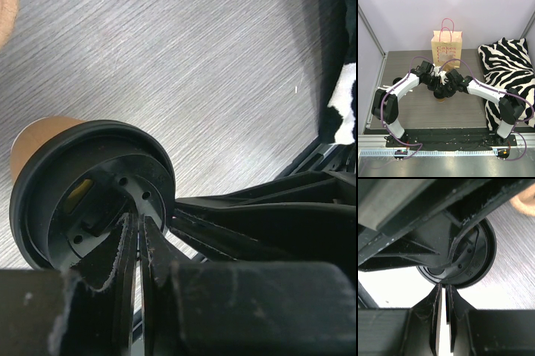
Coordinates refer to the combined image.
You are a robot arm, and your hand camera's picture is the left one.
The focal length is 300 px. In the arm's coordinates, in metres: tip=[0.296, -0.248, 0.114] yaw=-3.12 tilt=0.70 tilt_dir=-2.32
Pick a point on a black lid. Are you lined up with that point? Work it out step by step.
Black lid: pixel (62, 177)
Spot straight below the gripper: (69, 162)
Gap right in the image: about -0.033 m
Gap up in the image: about 0.028 m (as if seen from straight overhead; perspective puts the point's pixel below the landing spot)
Image right, in the arm's axes = (cos(yaw), sin(yaw)) = (cos(-3.12), sin(-3.12)) = (-1.000, -0.022)
Image up, in the arm's axes = (-sin(yaw), cos(yaw)) = (0.022, -1.000)
Move = gap right * image right + gap up * image up = -0.033 * (-1.000, -0.022) + 0.028 * (0.022, -1.000) = (0.034, -0.027) m
Target = tip + move = (0.296, -0.248) + (0.034, -0.027) = (0.330, -0.275) m
Distance to move = sqrt(0.034^2 + (-0.027)^2) = 0.043 m
Lined up (within 0.02 m)? 0.043 >= 0.02, so no
